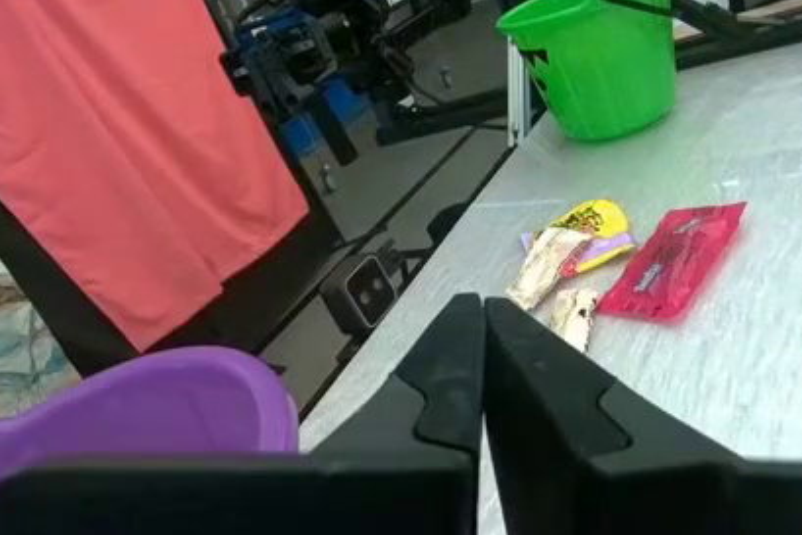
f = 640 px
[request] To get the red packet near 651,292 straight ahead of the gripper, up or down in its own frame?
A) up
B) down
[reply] B) down
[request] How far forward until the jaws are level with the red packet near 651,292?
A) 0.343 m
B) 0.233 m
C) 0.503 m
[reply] B) 0.233 m
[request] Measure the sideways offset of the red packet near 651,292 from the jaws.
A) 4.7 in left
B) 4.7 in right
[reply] B) 4.7 in right
